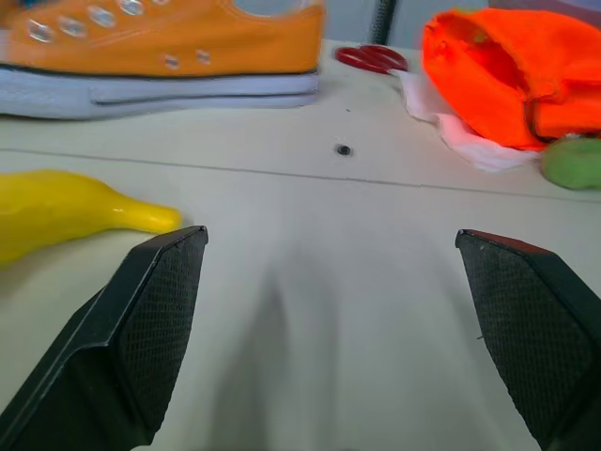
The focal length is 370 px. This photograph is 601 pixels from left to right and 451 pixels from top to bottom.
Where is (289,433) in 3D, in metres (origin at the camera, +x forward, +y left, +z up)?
(0.105, 0.002, -0.060)

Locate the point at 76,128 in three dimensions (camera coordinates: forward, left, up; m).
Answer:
(0.236, 0.140, 0.062)

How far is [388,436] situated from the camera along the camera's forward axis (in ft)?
0.35

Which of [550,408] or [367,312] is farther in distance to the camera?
[367,312]

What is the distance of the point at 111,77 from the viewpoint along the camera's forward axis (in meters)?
0.24

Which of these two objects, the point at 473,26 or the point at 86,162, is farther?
the point at 473,26

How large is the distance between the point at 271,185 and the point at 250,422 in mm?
129

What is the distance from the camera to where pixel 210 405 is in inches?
4.27

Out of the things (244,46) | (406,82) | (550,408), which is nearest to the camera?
(550,408)

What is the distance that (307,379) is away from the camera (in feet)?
0.39

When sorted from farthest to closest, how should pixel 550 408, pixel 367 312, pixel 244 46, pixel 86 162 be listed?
pixel 244 46
pixel 86 162
pixel 367 312
pixel 550 408

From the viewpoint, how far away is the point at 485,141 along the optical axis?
0.28m

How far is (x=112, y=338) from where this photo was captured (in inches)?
2.25

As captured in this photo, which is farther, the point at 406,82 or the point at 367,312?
the point at 406,82

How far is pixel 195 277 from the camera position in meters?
0.09

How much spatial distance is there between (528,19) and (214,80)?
229 mm

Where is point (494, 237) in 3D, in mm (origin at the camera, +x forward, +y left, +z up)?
(90, -48, -3)

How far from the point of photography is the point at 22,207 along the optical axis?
0.14m

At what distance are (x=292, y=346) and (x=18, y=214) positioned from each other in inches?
4.47

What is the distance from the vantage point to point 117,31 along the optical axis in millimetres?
234

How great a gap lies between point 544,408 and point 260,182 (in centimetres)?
16.7

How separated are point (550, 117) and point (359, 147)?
14.5 cm
